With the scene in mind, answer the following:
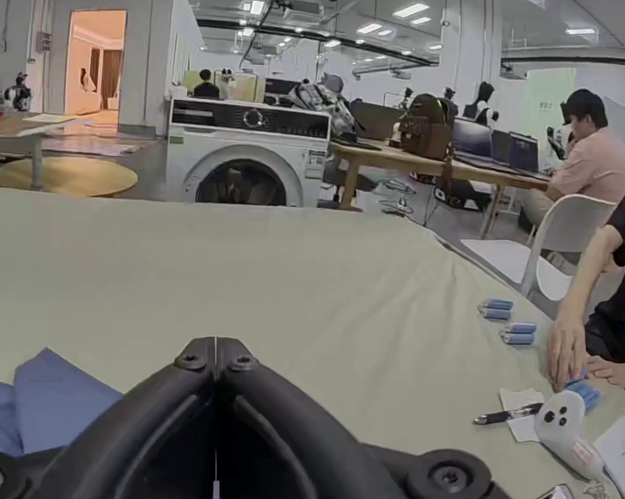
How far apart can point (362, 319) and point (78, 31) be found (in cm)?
704.9

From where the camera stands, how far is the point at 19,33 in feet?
10.281

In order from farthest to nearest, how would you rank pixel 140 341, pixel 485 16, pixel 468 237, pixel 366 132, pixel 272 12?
pixel 272 12, pixel 485 16, pixel 468 237, pixel 366 132, pixel 140 341

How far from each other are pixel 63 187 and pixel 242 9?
7272 millimetres

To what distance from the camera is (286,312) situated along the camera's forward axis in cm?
49.1

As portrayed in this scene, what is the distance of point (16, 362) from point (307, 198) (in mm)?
1128

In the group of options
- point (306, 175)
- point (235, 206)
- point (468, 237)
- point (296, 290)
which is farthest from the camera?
point (468, 237)

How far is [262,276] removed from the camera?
57.7 cm

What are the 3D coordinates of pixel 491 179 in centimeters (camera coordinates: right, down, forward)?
(86.1, -28.4, 146.5)

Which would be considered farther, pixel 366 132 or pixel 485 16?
pixel 485 16

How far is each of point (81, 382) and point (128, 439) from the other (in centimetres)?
28.2

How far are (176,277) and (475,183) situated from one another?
426.8 cm

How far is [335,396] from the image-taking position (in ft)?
1.185

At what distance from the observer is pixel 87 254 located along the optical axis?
0.495 meters

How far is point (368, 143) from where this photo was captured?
1.410 meters

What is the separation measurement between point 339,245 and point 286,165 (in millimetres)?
550

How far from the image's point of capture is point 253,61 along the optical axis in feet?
21.557

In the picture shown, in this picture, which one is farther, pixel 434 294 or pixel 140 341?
pixel 434 294

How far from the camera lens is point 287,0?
636.4 cm

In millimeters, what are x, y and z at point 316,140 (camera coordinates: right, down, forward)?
(23, -394, 1193)

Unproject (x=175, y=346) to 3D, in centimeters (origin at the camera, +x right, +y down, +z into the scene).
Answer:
(-15.4, 12.1, 36.9)

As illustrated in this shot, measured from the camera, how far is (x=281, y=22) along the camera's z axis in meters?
6.616

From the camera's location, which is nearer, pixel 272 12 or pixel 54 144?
pixel 54 144
